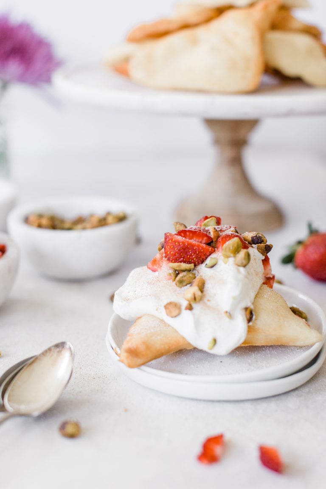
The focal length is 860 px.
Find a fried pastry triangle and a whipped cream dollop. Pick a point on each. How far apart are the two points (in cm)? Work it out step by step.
Fried pastry triangle: pixel (259, 333), depth ≈ 46.3 cm
Whipped cream dollop: pixel (204, 312), depth ≈ 45.7 cm
Offset across the image ≈ 3.2 cm
Depth offset = 46.3 − 45.7 = 0.6 cm
Straight-line distance = √(offset across the image² + depth offset²) = √(3.2² + 0.6²) = 3.3 cm
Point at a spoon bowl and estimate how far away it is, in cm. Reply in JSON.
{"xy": [39, 382], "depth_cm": 46.0}
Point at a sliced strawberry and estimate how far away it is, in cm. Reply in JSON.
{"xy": [185, 250], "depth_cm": 48.3}
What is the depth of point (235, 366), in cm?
46.7
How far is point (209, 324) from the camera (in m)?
0.454
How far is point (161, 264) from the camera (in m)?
0.496
